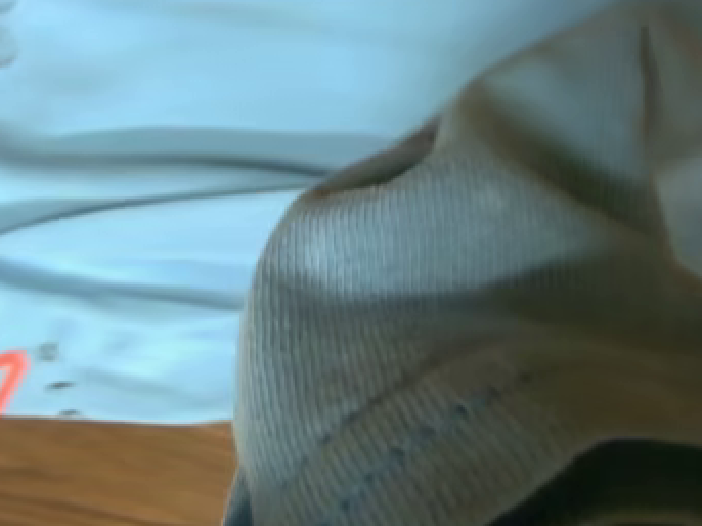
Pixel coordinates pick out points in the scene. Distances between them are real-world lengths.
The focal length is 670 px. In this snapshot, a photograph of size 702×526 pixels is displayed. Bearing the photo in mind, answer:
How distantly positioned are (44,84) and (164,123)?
2.07 inches

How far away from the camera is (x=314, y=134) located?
21.1 centimetres

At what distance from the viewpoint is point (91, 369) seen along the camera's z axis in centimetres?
27.8

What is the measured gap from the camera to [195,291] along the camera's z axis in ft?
0.812

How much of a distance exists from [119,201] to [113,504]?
16.4 centimetres

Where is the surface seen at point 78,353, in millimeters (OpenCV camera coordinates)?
(-116, 38, 276)

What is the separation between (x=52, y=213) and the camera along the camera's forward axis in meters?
0.250

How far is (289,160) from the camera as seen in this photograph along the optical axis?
8.50 inches

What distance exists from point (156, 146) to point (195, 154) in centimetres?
1.6

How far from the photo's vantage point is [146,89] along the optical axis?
8.92 inches

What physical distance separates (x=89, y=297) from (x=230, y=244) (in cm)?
7.3

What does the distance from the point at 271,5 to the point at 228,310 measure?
0.355ft

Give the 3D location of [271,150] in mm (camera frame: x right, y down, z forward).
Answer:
(-26, -37, 218)

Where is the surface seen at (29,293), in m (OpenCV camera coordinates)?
(-0.135, 0.013, 0.272)

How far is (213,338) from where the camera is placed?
252 mm

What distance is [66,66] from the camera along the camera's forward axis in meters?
0.234

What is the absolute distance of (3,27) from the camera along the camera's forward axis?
23.7 centimetres
